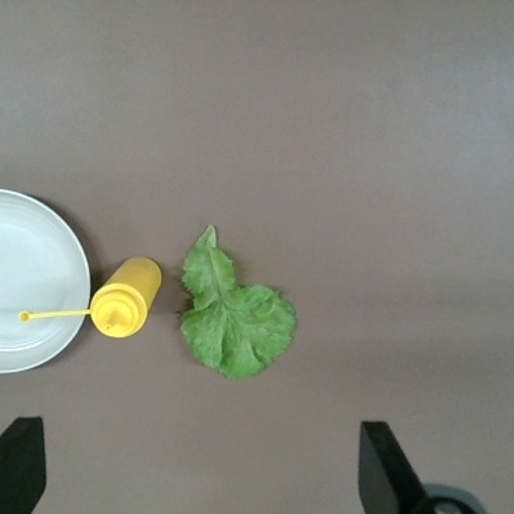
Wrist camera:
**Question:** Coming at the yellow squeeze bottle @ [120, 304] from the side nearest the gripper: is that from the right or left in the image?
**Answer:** right

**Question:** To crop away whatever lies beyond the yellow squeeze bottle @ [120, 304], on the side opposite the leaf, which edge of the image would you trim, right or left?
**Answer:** left

